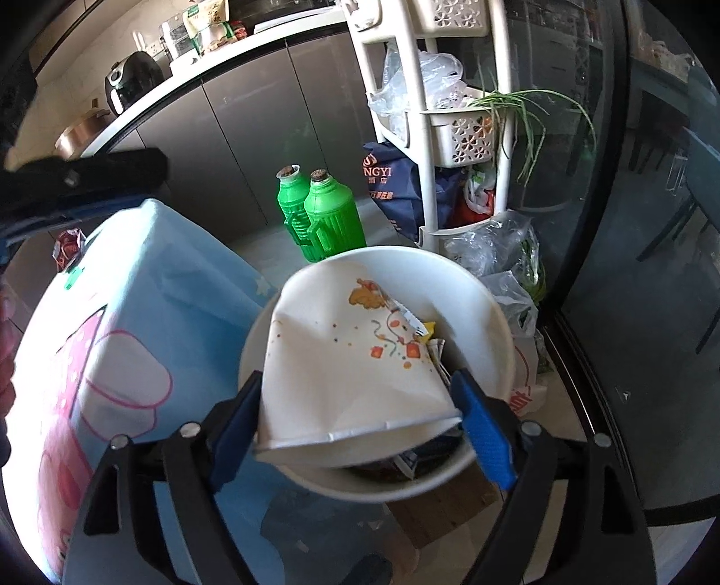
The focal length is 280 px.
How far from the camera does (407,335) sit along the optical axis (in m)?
0.112

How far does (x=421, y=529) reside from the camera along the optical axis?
274 millimetres

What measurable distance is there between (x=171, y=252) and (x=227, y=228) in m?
0.964

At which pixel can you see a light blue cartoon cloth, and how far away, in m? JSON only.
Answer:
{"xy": [134, 315], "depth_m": 0.138}

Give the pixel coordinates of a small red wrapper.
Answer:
(67, 248)

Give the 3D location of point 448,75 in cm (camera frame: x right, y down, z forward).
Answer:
(19.3, -49.1, 43.5)

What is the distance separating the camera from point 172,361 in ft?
0.521

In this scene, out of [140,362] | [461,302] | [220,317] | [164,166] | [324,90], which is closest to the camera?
[164,166]

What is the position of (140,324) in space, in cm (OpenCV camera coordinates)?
(-14.7, 1.7, 14.1)

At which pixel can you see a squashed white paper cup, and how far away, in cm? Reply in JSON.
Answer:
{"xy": [342, 359], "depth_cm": 9.8}

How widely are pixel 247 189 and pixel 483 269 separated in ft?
2.871

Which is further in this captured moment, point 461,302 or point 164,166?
point 461,302

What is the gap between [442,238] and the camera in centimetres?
62.1

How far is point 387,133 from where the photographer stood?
24.97 inches

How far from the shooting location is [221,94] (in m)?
0.635

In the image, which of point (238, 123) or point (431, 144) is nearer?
point (431, 144)

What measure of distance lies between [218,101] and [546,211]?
100.2cm

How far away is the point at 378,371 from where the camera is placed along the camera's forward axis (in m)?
0.096

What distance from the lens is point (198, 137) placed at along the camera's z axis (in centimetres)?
72.1

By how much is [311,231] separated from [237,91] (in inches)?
22.74

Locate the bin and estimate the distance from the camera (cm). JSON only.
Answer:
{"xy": [486, 305], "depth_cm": 18.7}
